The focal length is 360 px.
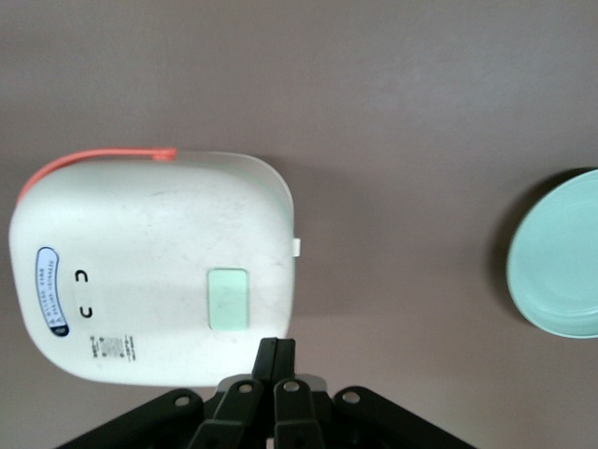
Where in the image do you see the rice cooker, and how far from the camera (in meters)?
(150, 263), 0.226 meters

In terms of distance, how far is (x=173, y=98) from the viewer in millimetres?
376

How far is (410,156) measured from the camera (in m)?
0.391

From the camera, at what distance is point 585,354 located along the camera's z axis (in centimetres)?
45.4

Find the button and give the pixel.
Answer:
(227,299)

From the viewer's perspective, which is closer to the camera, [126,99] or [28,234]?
[28,234]

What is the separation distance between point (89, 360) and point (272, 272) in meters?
0.143

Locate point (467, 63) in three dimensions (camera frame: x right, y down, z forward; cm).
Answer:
(16.8, -16.6, 36.6)

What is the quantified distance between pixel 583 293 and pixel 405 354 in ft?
0.724

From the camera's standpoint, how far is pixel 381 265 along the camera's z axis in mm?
424

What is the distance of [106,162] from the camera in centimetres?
22.5

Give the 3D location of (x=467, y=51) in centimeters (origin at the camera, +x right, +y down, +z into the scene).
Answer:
(16.7, -17.6, 36.3)

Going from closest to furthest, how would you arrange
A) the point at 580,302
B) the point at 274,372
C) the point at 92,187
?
the point at 274,372, the point at 92,187, the point at 580,302

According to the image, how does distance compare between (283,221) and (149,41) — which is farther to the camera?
(149,41)

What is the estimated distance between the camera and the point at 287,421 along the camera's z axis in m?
0.099

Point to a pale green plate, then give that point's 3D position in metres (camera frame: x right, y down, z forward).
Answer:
(561,257), at (0.297, 0.037, 0.410)

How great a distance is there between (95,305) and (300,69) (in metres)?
0.285

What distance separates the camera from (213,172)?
22.5 centimetres

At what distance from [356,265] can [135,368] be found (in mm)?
256

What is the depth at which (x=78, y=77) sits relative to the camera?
372mm
